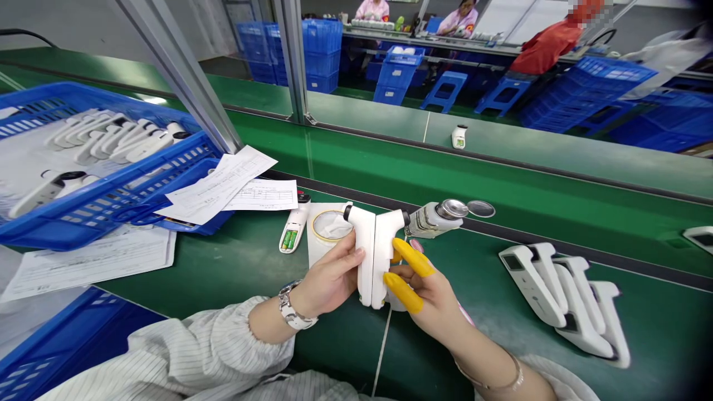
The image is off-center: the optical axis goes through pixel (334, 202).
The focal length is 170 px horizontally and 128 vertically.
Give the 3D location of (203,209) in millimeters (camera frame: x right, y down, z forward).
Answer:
(-228, 17, 304)

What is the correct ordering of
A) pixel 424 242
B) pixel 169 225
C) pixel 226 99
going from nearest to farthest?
pixel 169 225
pixel 424 242
pixel 226 99

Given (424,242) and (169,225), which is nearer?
(169,225)

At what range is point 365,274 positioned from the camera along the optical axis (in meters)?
0.197

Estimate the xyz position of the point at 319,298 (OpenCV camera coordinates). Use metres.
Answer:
(-0.016, 0.135, 0.184)

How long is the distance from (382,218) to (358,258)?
0.071 meters

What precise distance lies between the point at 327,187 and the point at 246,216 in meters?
0.199

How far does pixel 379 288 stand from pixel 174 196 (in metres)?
0.410

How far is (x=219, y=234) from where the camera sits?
0.343 meters

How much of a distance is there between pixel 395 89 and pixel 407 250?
2.900 metres

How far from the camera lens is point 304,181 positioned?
1.446 feet

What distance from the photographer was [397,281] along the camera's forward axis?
181 millimetres

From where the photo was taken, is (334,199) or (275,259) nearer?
(275,259)

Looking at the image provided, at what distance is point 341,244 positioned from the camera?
22.5cm

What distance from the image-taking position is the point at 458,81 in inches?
80.24

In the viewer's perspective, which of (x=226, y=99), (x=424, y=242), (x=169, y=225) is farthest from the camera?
(x=226, y=99)

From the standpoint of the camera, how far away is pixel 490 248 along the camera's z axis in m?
0.350

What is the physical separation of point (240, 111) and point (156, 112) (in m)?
0.239

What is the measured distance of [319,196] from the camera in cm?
40.7

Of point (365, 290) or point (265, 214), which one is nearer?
point (365, 290)

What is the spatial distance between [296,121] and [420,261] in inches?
26.52

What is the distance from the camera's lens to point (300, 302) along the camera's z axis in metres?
0.189

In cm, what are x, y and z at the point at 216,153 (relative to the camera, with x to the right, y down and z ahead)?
(-29.1, -15.7, 42.8)
